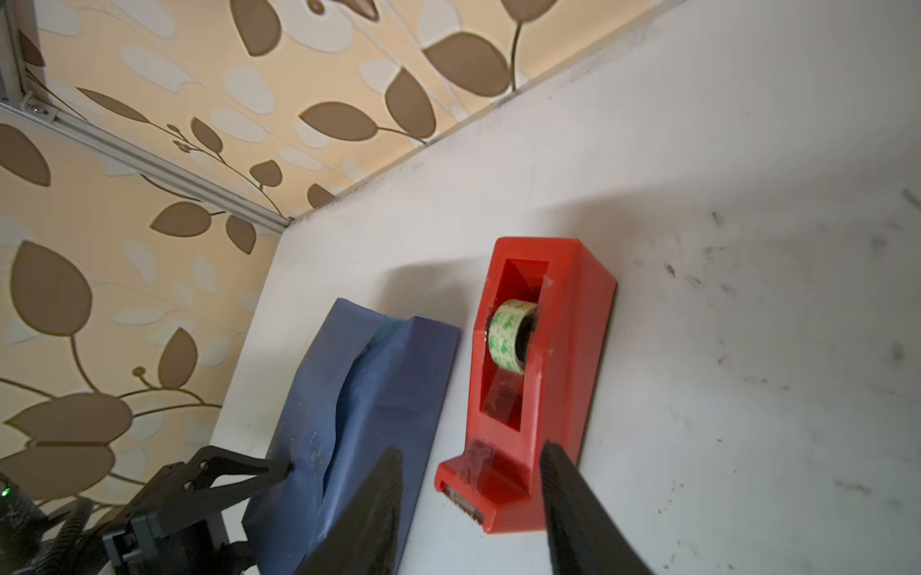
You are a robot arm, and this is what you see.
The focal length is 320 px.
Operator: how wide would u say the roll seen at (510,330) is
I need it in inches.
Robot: 0.9 inches
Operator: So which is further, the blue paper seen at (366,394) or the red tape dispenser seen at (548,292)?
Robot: the blue paper
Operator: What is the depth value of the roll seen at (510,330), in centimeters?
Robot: 17.2 centimeters
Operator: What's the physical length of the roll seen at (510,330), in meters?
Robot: 0.036 meters
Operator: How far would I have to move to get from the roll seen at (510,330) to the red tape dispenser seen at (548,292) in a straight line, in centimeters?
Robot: 2.8 centimeters
